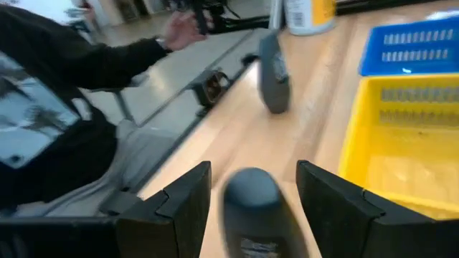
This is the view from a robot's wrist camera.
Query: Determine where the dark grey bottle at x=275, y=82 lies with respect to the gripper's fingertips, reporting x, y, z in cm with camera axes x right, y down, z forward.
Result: (4.6, -8.0, 18.6)
